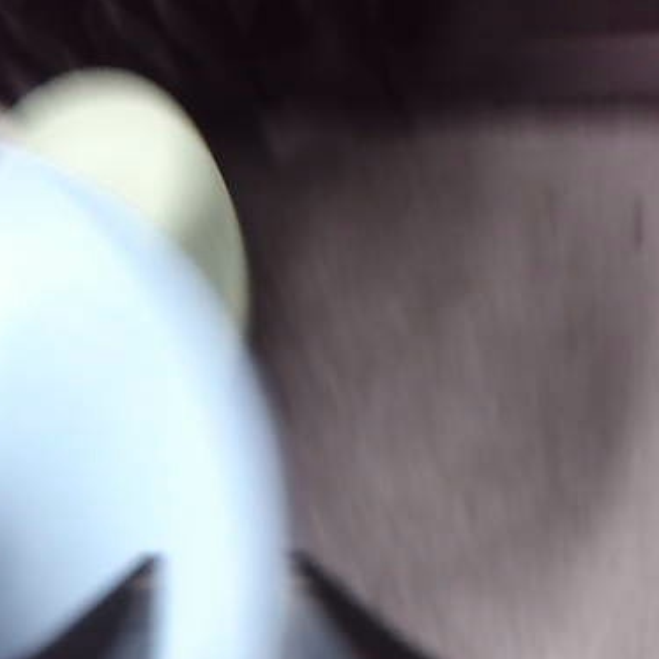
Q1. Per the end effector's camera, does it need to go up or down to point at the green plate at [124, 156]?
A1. up

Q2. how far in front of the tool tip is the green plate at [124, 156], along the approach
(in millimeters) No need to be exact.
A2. 218 millimeters

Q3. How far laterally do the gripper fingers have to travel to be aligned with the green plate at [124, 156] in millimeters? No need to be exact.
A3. 39 millimeters to the left

